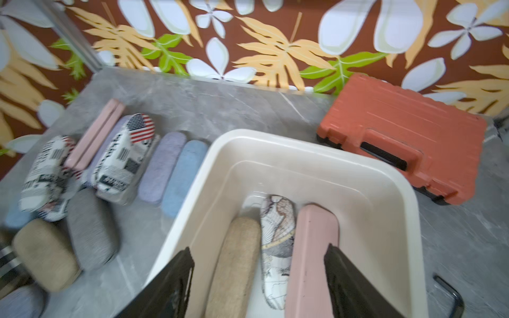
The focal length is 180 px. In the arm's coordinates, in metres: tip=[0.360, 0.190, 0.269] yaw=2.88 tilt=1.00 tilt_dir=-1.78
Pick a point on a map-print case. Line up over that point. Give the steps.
Map-print case: pixel (276, 233)
Where the gripper would land: (264, 268)
Offset right in the image ≈ 0.022 m
Offset up in the image ≈ 0.047 m
Image right, in the arm's axes = (cos(yaw), sin(yaw)) = (cos(2.88), sin(2.88)) = (-0.966, 0.259)
Image up, in the arm's axes = (-sin(yaw), cos(yaw)) = (-0.259, -0.966)
Move = offset right * image right + offset up * image up = 0.022 * (-0.966, 0.259) + 0.047 * (-0.259, -0.966) = (-0.033, -0.040) m
Target = tip + move = (0.360, 0.190) + (-0.033, -0.040) = (0.327, 0.150) m
Length of the move = sqrt((-0.033)^2 + (-0.040)^2) = 0.052 m
Already lined up (within 0.02 m)? 0.052 >= 0.02, so no
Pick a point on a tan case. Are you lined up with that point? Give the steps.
Tan case: pixel (237, 261)
Where the gripper would land: (264, 268)
Offset right in the image ≈ -0.041 m
Offset up in the image ≈ 0.009 m
Image right, in the arm's axes = (cos(yaw), sin(yaw)) = (cos(2.88), sin(2.88)) = (-0.966, 0.259)
Image up, in the arm's axes = (-sin(yaw), cos(yaw)) = (-0.259, -0.966)
Move = offset right * image right + offset up * image up = -0.041 * (-0.966, 0.259) + 0.009 * (-0.259, -0.966) = (0.037, -0.019) m
Target = tip + move = (0.360, 0.190) + (0.037, -0.019) = (0.397, 0.171) m
Length of the move = sqrt(0.037^2 + (-0.019)^2) = 0.042 m
Lined up (within 0.02 m)? 0.042 >= 0.02, so no
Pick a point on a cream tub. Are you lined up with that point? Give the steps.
Cream tub: pixel (301, 153)
Where the gripper would land: (264, 268)
Offset right in the image ≈ 0.051 m
Offset up in the image ≈ 0.112 m
Image right, in the arm's axes = (cos(yaw), sin(yaw)) = (cos(2.88), sin(2.88)) = (-0.966, 0.259)
Image up, in the arm's axes = (-sin(yaw), cos(yaw)) = (-0.259, -0.966)
Move = offset right * image right + offset up * image up = 0.051 * (-0.966, 0.259) + 0.112 * (-0.259, -0.966) = (-0.078, -0.095) m
Target = tip + move = (0.360, 0.190) + (-0.078, -0.095) = (0.282, 0.095) m
Length of the move = sqrt((-0.078)^2 + (-0.095)^2) = 0.123 m
Lined up (within 0.02 m)? 0.123 >= 0.02, so no
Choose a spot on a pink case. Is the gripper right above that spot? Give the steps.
Pink case: pixel (311, 247)
Where the gripper would land: (264, 268)
Offset right in the image ≈ 0.073 m
Offset up in the image ≈ 0.027 m
Image right, in the arm's axes = (cos(yaw), sin(yaw)) = (cos(2.88), sin(2.88)) = (-0.966, 0.259)
Image up, in the arm's axes = (-sin(yaw), cos(yaw)) = (-0.259, -0.966)
Move = offset right * image right + offset up * image up = 0.073 * (-0.966, 0.259) + 0.027 * (-0.259, -0.966) = (-0.078, -0.007) m
Target = tip + move = (0.360, 0.190) + (-0.078, -0.007) = (0.282, 0.183) m
Length of the move = sqrt((-0.078)^2 + (-0.007)^2) = 0.078 m
Lined up (within 0.02 m)? 0.078 >= 0.02, so no
